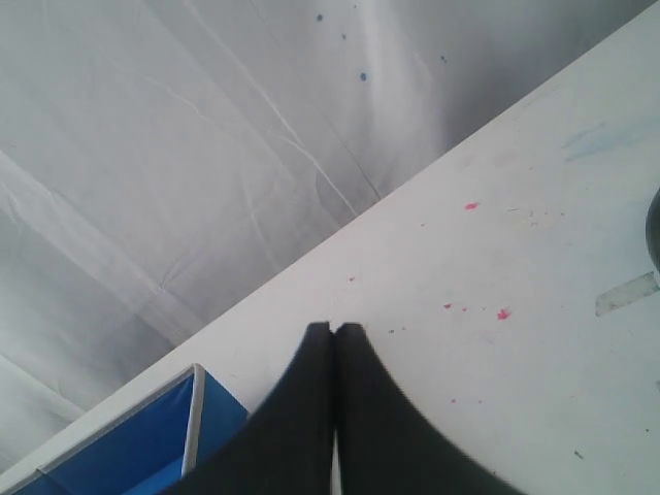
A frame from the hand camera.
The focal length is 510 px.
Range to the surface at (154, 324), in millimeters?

The camera is 813mm from the surface at (154, 324).

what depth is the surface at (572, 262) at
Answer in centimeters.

It's roughly 45.7cm from the lens.

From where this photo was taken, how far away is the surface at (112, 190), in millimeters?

Looks like 729mm.

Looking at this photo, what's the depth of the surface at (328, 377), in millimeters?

Depth: 90mm.

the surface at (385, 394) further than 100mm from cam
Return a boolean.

false

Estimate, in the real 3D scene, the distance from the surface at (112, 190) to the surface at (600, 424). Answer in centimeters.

65.0cm

